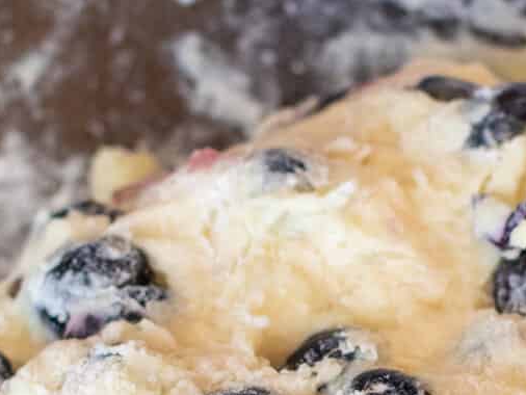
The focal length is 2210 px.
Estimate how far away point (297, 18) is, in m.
0.301
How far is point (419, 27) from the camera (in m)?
0.301
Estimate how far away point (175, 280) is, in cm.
25.3
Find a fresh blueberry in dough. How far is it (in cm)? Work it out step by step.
Position in the image: (94, 287)
Edges: (31, 305), (152, 269)
Apparent span = √((152 - 31)² + (305 - 269)²) = 126 px
Actual span ≈ 1.4 cm
Distance = focal length × actual span / apparent span = 2210 × 1.4 / 126 = 24.6 cm
